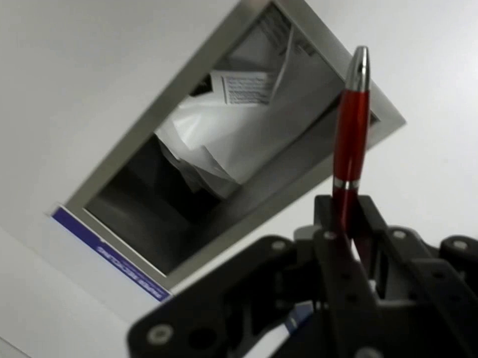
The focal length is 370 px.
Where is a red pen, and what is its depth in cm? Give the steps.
Position in the image: (353, 118)
Edges: (335, 136), (366, 140)
Size in pixels = √((366 − 335)² + (140 − 136)²) = 31 px
Real size ≈ 1.2 cm
Distance = focal length × real size / size in pixels = 370 × 1.2 / 31 = 14.3 cm
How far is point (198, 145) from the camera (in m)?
0.47
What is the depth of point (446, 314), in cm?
8.2
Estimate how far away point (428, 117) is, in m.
0.30
